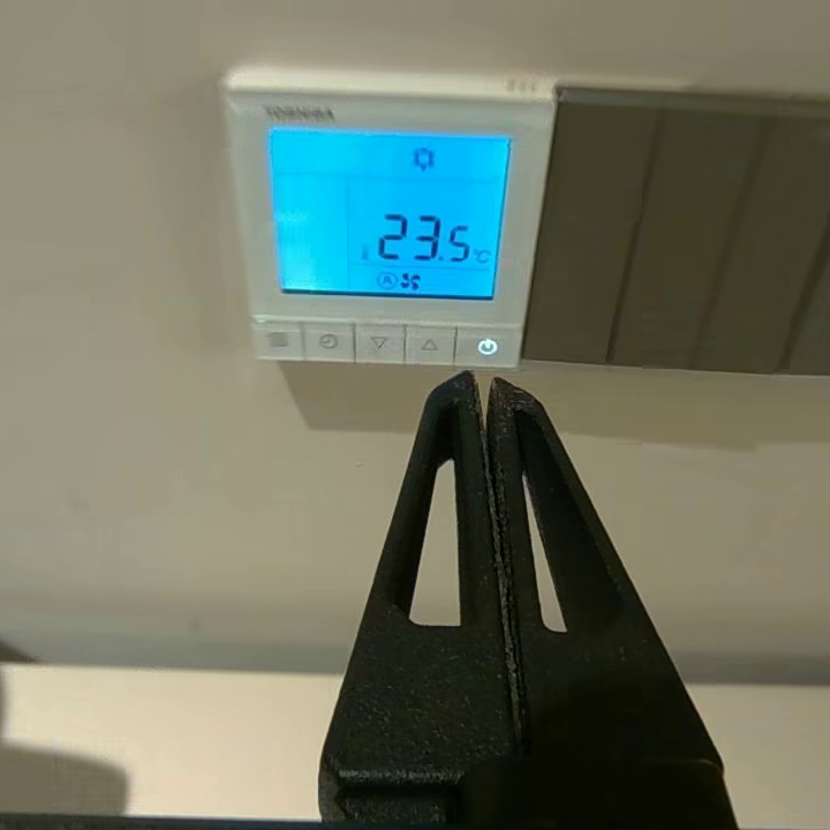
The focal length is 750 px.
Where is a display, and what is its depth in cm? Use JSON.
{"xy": [387, 197], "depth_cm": 21.1}
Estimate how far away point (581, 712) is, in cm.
7.3
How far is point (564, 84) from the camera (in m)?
0.201
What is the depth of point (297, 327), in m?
0.239
